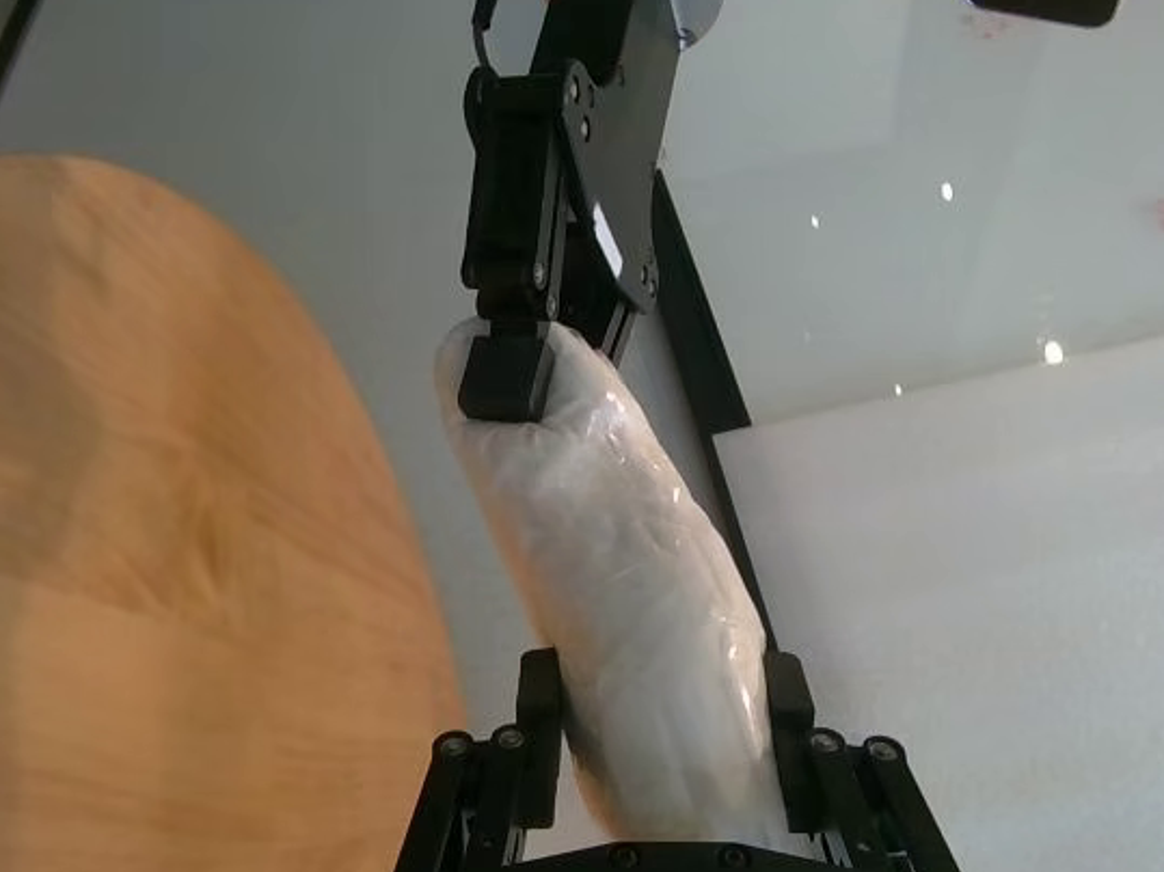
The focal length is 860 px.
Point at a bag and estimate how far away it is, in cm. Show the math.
Position in the image: (618, 560)
Edge pixels: (531, 624), (728, 551)
Size in the image = √((728 - 531)² + (624 - 551)²) = 210 px
Real size ≈ 4.2 cm
Distance from the camera = focal length × real size / size in the image = 860 × 4.2 / 210 = 17.2 cm
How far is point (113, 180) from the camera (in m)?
0.30
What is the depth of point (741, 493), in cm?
76.4
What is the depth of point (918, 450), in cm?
76.9
